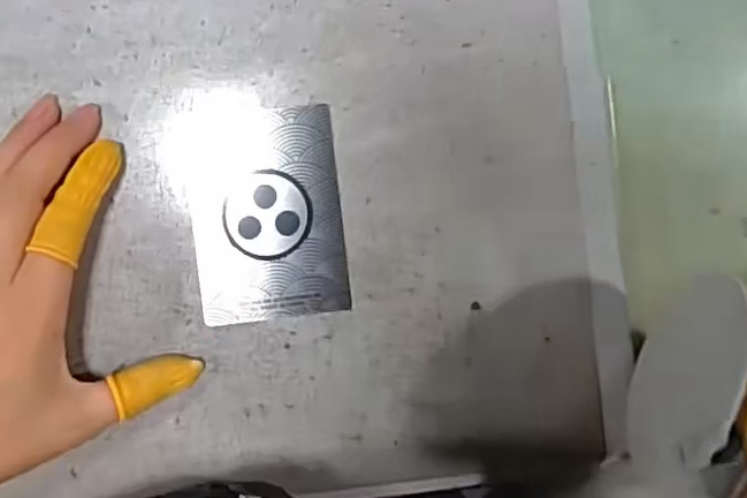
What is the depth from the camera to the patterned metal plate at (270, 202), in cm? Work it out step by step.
Edge pixels: (259, 107), (284, 316)
Physical size across the line of sight ~ 8.8 cm
Size in the image = sqrt((284 - 259)**2 + (316 - 107)**2) = 210 px
Focal length ~ 680 px
Depth = focal length * physical size / size in the image = 680 * 8.8 / 210 = 28.5 cm
